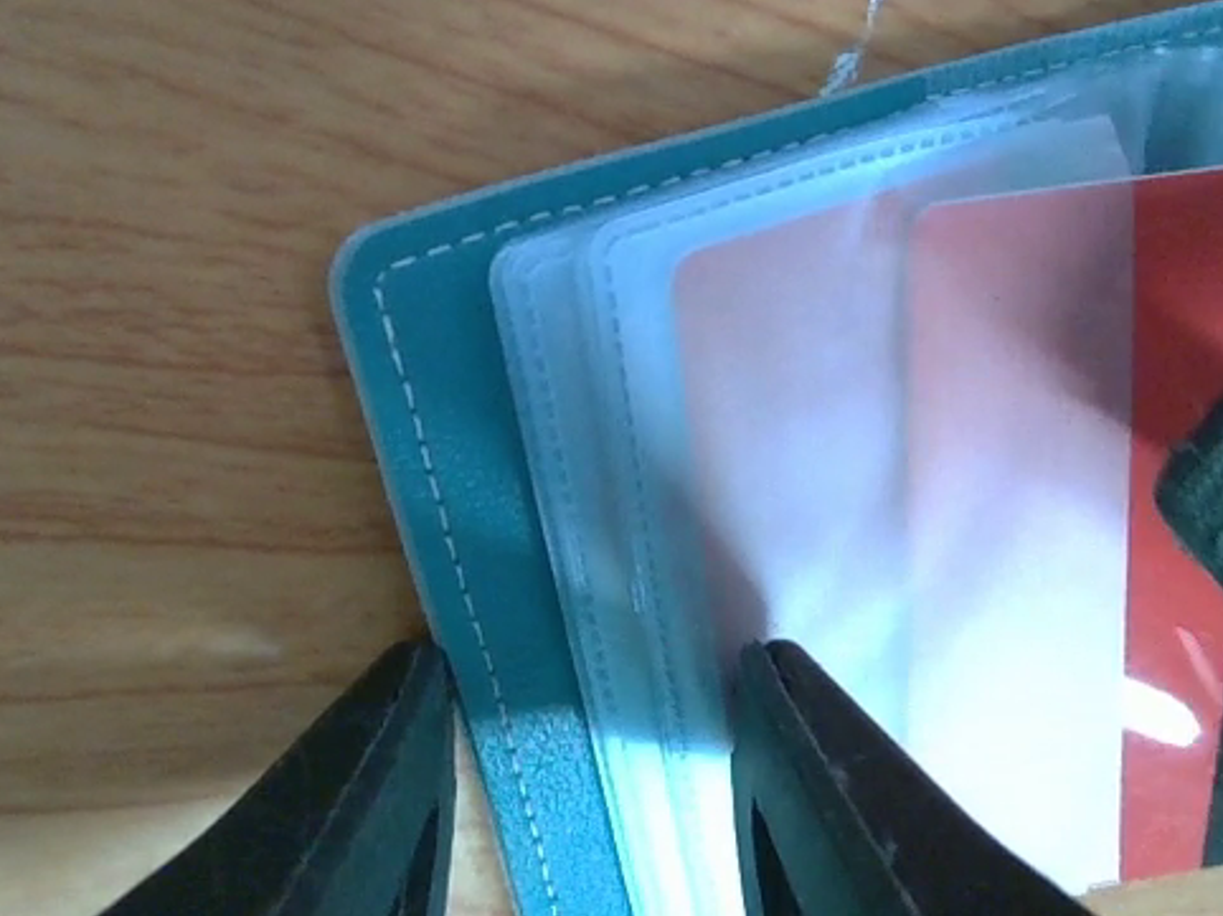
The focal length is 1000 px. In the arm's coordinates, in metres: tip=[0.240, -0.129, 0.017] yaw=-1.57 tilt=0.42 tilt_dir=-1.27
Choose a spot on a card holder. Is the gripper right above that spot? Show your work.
Card holder: at (437, 493)
Spot straight below the gripper: (588, 702)
Offset right in the picture: about -0.013 m
Offset up in the picture: about 0.022 m
Picture right, in the arm's axes = (cos(yaw), sin(yaw)) = (cos(-1.57), sin(-1.57)) = (0.001, -1.000)
Picture up, in the arm's axes = (-sin(yaw), cos(yaw)) = (1.000, 0.001)
Move = offset right * picture right + offset up * picture up = -0.013 * (0.001, -1.000) + 0.022 * (1.000, 0.001) = (0.022, 0.013) m
Goal = tip + move = (0.240, -0.129) + (0.022, 0.013) = (0.262, -0.116) m
Distance to move = sqrt(0.022^2 + 0.013^2) = 0.026 m
Lined up (within 0.02 m)? 0.026 >= 0.02, so no
